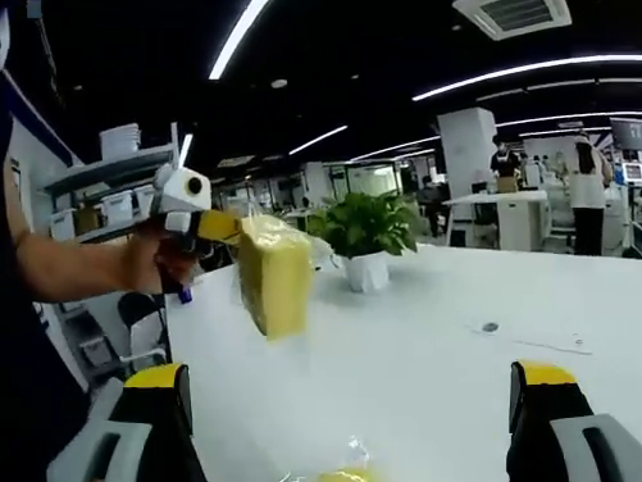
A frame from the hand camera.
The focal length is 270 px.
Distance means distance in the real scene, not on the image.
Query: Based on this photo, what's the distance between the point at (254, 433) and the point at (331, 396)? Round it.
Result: approx. 6 inches
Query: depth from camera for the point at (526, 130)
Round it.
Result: approx. 175 inches
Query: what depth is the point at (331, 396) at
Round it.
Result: approx. 16 inches
